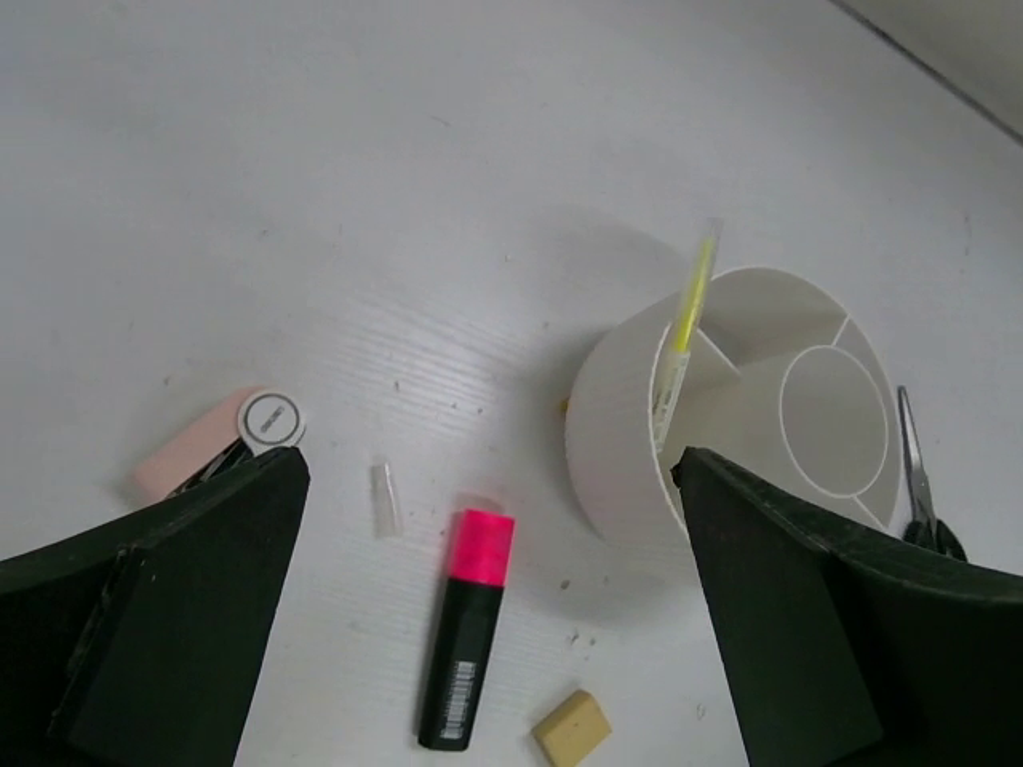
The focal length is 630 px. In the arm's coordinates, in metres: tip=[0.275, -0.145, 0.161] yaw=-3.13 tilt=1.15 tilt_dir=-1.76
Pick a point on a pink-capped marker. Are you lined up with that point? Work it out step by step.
Pink-capped marker: at (481, 552)
Going straight down, the gripper lands at: (367, 495)
Gap right in the picture ≈ 0.051 m
Gap up in the picture ≈ -0.026 m
Picture right, in the arm's axes = (cos(yaw), sin(yaw)) = (cos(-3.13), sin(-3.13)) = (-1.000, -0.012)
Picture up, in the arm's axes = (-sin(yaw), cos(yaw)) = (0.012, -1.000)
Move = gap right × picture right + gap up × picture up = 0.051 × (-1.000, -0.012) + (-0.026) × (0.012, -1.000) = (-0.051, 0.025) m
New position = tip + move = (0.275, -0.145) + (-0.051, 0.025) = (0.224, -0.120) m
Distance to move = √((-0.051)² + 0.025²) = 0.057 m
Lined up (within 0.02 m)? 0.057 ≥ 0.02, so no
